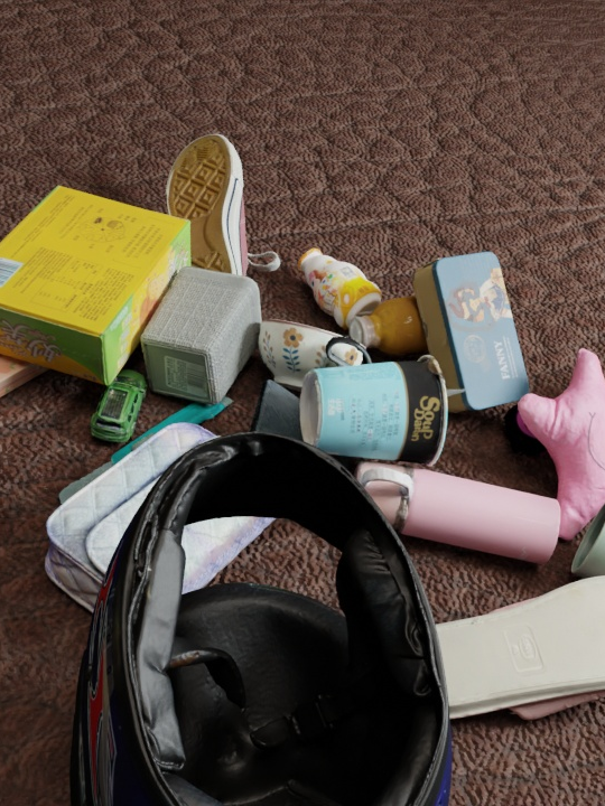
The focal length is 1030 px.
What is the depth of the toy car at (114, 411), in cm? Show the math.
Opposite edges: (129, 369), (107, 442)
Actual size ≈ 7.5 cm
Apparent size = √((129 - 107)² + (442 - 369)²) = 76 px
Depth = focal length × actual size / apparent size = 1030 × 7.5 / 76 = 101.6 cm
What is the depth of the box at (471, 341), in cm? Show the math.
Opposite edges: (451, 256), (489, 407)
Actual size ≈ 17.1 cm
Apparent size = √((489 - 451)² + (407 - 256)²) = 156 px
Depth = focal length × actual size / apparent size = 1030 × 17.1 / 156 = 112.9 cm
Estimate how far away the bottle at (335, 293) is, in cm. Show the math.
Opposite edges: (305, 252), (366, 313)
Actual size ≈ 10.0 cm
Apparent size = √((366 - 305)² + (313 - 252)²) = 86 px
Depth = focal length × actual size / apparent size = 1030 × 10.0 / 86 = 119.8 cm
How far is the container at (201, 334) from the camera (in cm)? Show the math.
Opposite edges: (199, 267), (199, 403)
Actual size ≈ 13.9 cm
Apparent size = 403 - 267 = 136 px
Depth = focal length × actual size / apparent size = 1030 × 13.9 / 136 = 105.3 cm
